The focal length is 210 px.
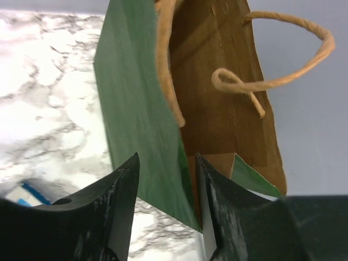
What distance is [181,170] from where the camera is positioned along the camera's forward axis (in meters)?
0.135

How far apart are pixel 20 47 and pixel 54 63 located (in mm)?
50

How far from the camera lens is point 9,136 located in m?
0.310

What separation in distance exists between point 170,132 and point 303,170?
17.7cm

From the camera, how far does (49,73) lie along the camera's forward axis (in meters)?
0.339

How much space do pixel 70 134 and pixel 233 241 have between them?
13.37 inches

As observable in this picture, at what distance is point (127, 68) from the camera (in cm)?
20.1

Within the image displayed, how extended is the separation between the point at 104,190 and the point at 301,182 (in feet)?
0.760

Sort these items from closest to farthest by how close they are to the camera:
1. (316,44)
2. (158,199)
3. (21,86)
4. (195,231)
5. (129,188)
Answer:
(129,188)
(158,199)
(316,44)
(21,86)
(195,231)

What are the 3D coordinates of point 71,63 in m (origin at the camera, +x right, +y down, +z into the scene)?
(-0.173, -0.114, 0.353)

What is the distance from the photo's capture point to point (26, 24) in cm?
33.1

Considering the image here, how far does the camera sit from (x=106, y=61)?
0.278 metres

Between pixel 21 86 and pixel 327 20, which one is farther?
pixel 21 86

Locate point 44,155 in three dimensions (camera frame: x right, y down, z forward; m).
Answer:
(-0.202, 0.037, 0.326)

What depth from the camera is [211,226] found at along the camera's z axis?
0.089m

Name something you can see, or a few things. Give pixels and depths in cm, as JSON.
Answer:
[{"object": "green bag", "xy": [136, 104], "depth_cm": 19.3}]

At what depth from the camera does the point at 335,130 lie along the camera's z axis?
198mm

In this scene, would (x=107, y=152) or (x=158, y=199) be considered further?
(x=107, y=152)
